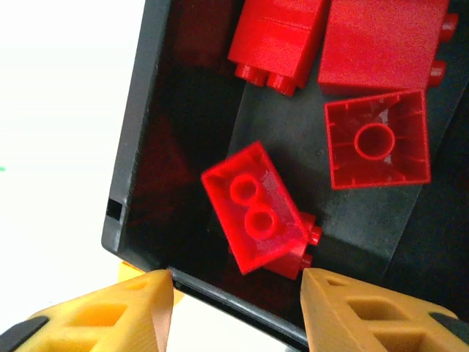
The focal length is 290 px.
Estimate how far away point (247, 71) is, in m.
0.131
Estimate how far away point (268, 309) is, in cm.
12.3
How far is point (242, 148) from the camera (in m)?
0.160
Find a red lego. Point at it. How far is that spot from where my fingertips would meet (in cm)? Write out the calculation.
Where the fingertips would meet: pixel (235, 285), depth ≈ 9.3 cm
Red lego: pixel (279, 34), depth ≈ 12.2 cm
Ahead = object depth - fingertip depth = 12.2 - 9.3 = 2.9 cm
Right of the fingertips ≈ 1.9 cm
Down from the fingertips ≈ -9.6 cm
Total distance = sqrt(ahead^2 + right^2 + down^2) = sqrt(2.9^2 + 1.9^2 + (-9.6)^2) = 10.2 cm
